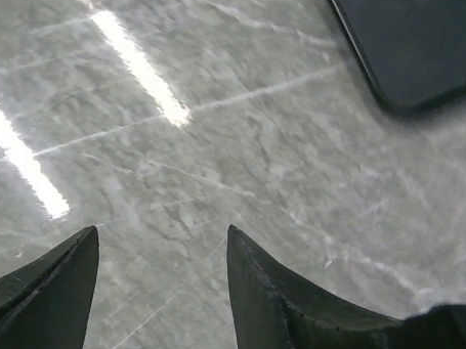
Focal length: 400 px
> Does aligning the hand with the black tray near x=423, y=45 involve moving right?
yes
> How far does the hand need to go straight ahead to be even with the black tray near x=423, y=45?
23 centimeters
